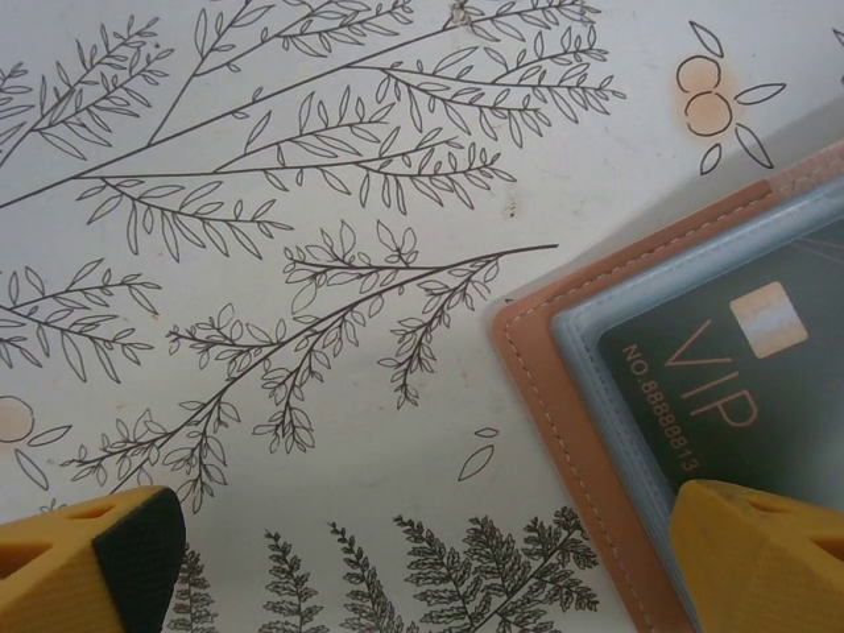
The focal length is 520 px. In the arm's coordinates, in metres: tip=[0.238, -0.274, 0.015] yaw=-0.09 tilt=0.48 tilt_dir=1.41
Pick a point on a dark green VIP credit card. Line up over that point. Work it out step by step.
Dark green VIP credit card: at (728, 372)
Going straight down, the gripper lands at: (425, 494)
Error right in the image ~ 0.054 m
Error up in the image ~ 0.024 m
Image right, in the arm's axes = (cos(yaw), sin(yaw)) = (cos(-0.09), sin(-0.09)) = (0.996, -0.090)
Image up, in the arm's axes = (-sin(yaw), cos(yaw)) = (0.090, 0.996)
Move = error right * image right + error up * image up = 0.054 * (0.996, -0.090) + 0.024 * (0.090, 0.996) = (0.056, 0.019) m
New position = tip + move = (0.238, -0.274) + (0.056, 0.019) = (0.294, -0.255) m
Distance to move = sqrt(0.056**2 + 0.019**2) = 0.059 m
Lined up before moving (within 0.02 m)? 0.059 >= 0.02, so no
